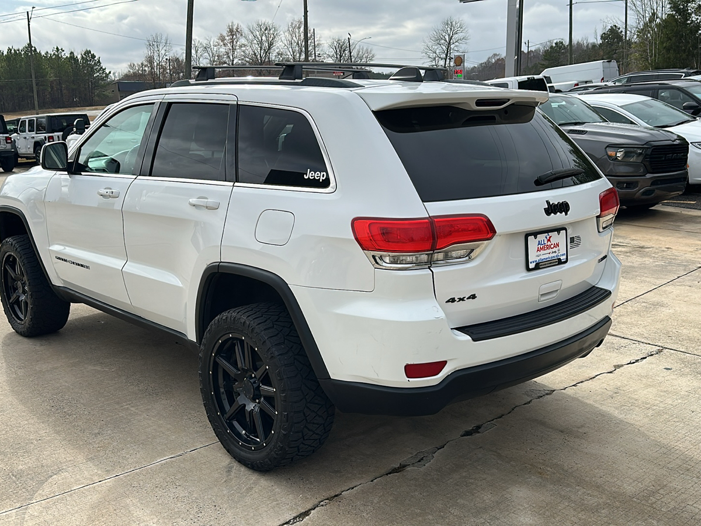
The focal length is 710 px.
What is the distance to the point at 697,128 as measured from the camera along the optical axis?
11594 millimetres

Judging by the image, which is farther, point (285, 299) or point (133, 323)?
point (133, 323)

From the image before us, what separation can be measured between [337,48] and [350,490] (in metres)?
61.6

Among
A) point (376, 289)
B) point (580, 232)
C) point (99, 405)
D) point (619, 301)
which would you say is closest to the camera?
point (376, 289)

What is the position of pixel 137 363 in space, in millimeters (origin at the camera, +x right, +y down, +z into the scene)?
(-1442, 678, 4796)

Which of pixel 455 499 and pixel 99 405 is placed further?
pixel 99 405

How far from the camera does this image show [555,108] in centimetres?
1114

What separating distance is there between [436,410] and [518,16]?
80.5 ft

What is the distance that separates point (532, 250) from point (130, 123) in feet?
8.34

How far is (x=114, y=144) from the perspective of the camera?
4331mm

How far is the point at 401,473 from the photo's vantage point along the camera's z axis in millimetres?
3342

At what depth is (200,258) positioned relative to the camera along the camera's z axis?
345cm

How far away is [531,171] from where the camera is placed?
3236mm

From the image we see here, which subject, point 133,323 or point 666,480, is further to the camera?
point 133,323

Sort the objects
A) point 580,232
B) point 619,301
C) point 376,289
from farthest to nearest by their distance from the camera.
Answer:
point 619,301 > point 580,232 > point 376,289

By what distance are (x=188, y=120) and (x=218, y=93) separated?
0.86 ft

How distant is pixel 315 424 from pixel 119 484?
95 cm

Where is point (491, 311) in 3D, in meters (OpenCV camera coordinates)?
(0.58, 0.20, 2.98)

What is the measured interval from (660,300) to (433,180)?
155 inches

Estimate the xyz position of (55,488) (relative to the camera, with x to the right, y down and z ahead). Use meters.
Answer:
(-1.33, 1.02, 3.19)

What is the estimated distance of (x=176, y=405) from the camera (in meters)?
4.09

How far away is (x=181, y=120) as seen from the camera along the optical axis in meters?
3.84

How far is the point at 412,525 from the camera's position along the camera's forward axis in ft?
9.54
